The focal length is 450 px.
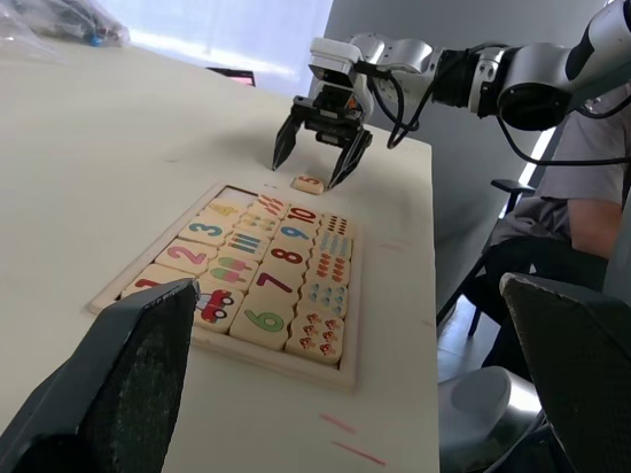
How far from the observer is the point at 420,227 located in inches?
17.37

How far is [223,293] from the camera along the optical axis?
0.805ft

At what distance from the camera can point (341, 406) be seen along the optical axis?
0.667 feet

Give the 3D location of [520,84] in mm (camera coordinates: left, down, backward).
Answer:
(-197, -146, -435)

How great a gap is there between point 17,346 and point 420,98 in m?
0.43

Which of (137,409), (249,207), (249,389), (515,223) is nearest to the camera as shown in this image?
(137,409)

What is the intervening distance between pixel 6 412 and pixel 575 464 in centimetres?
17.0

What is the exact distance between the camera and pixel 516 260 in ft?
3.44

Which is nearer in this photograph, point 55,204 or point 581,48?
point 55,204

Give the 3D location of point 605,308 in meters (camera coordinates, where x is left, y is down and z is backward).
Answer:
(-0.049, 0.012, -0.076)

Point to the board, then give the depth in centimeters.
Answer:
[241,279], 26.2 centimeters

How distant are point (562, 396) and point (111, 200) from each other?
11.64 inches

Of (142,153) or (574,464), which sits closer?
(574,464)

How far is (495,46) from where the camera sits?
47.0 cm

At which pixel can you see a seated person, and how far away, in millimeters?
(596, 187), 895 millimeters

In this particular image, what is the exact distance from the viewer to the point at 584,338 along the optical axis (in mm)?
76

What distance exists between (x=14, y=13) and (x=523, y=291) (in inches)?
32.18

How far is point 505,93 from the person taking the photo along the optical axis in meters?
0.45

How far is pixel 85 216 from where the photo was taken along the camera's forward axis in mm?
276
